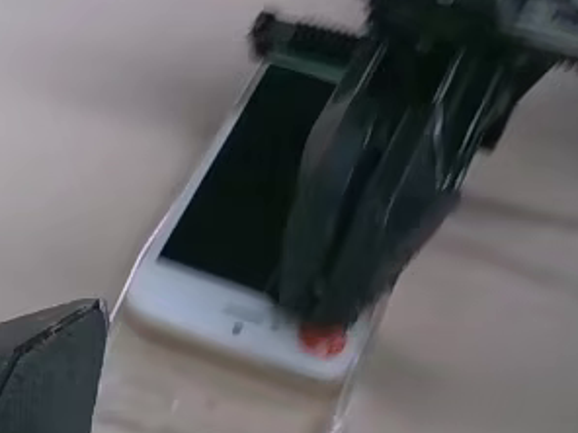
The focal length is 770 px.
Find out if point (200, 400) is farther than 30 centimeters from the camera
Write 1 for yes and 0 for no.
0

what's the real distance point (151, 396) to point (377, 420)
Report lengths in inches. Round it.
2 inches

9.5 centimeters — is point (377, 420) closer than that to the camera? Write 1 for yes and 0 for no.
0

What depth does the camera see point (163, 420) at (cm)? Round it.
16 centimeters

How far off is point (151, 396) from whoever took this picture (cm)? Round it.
16 centimeters

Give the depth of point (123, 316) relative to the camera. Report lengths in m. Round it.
0.18 meters

